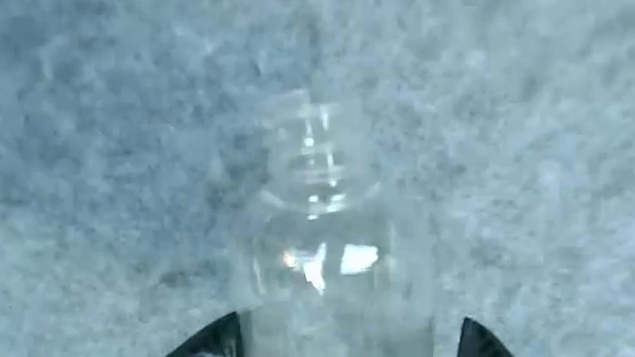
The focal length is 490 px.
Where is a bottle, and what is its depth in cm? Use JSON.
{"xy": [340, 339], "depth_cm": 12.2}
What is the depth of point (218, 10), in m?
0.100
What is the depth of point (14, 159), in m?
0.116
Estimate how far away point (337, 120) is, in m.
0.108
